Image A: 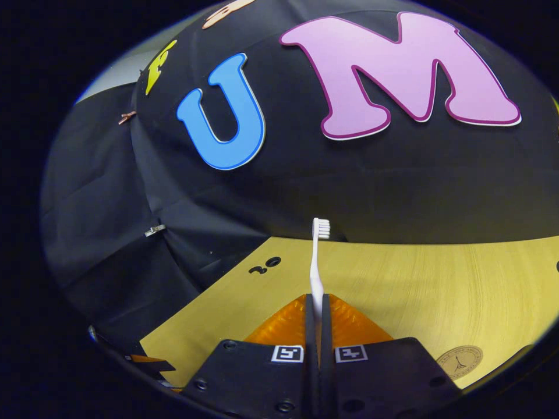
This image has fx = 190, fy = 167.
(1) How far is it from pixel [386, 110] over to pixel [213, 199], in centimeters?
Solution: roughly 60.4 cm
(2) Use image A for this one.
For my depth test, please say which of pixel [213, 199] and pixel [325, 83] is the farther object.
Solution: pixel [213, 199]
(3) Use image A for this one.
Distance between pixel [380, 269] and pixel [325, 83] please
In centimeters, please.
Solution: roughly 43.0 cm
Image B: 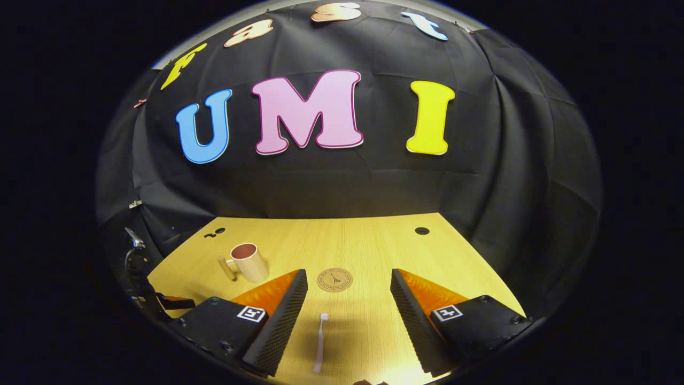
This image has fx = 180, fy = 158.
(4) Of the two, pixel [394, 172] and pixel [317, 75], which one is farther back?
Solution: pixel [394, 172]
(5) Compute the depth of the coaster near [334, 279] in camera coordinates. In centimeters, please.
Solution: roughly 37.3 cm
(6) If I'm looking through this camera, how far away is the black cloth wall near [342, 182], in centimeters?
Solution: roughly 58.4 cm
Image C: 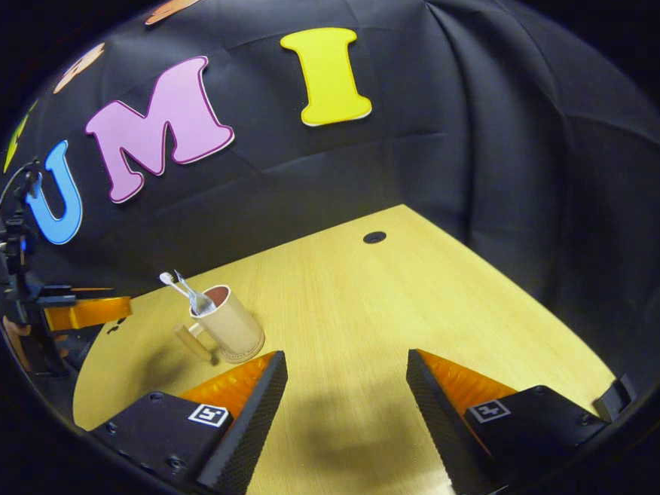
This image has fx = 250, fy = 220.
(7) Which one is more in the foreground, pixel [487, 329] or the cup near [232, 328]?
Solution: pixel [487, 329]
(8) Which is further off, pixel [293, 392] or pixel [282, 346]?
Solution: pixel [282, 346]
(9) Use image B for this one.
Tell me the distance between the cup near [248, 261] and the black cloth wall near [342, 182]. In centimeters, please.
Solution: roughly 40.5 cm
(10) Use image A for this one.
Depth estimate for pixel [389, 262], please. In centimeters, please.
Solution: roughly 35.0 cm
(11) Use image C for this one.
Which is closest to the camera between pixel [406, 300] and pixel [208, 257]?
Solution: pixel [406, 300]
